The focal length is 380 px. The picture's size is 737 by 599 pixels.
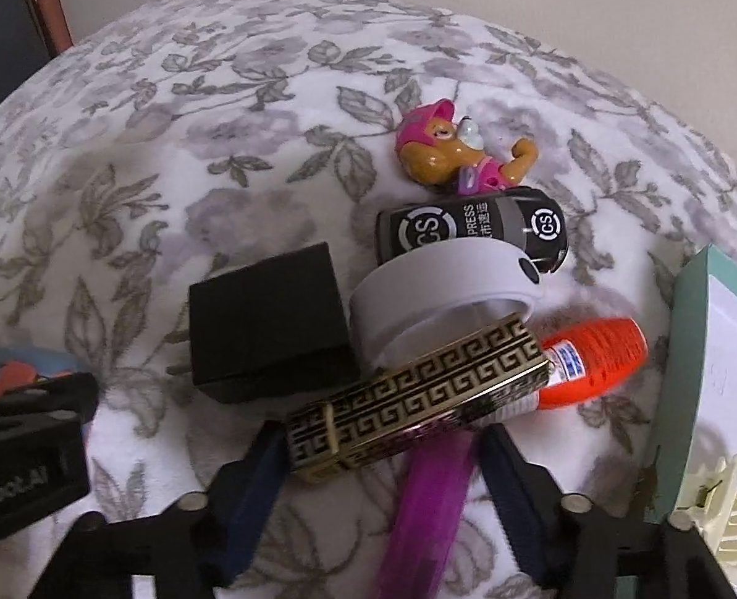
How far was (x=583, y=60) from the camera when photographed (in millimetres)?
277

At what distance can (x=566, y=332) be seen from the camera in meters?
0.121

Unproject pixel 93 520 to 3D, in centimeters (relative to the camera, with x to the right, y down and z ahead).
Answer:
(-6.5, 4.9, 5.9)

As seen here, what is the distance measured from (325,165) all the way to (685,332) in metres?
0.189

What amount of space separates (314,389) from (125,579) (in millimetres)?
87

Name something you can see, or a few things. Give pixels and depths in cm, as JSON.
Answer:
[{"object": "purple lighter", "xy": [423, 535], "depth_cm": 9.8}]

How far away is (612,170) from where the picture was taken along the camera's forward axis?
0.192 meters

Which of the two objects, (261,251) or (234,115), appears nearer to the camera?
(261,251)

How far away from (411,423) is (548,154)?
0.591 feet

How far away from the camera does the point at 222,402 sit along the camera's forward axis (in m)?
0.120

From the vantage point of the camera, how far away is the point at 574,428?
121mm

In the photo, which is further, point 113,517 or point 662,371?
point 662,371

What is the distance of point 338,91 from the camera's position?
0.222 meters

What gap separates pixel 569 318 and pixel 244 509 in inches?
5.46

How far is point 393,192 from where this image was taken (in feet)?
0.574

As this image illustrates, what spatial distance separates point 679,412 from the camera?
10.2 cm

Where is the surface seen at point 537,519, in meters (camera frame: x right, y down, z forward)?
(0.035, 0.045, 0.064)
